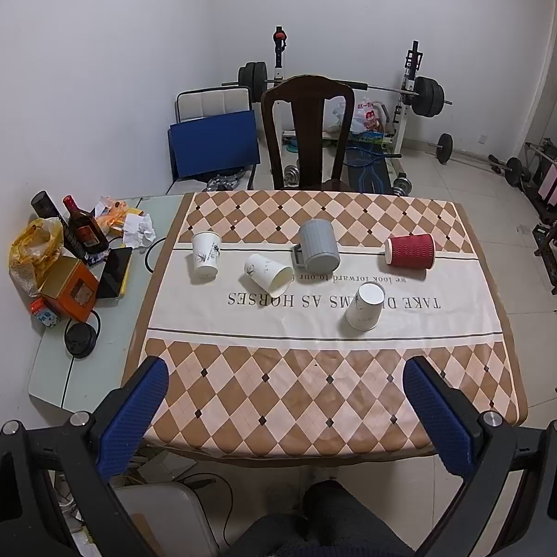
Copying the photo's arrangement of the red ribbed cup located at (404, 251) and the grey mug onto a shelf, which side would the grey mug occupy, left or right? left
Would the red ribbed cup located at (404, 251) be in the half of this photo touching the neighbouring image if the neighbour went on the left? no
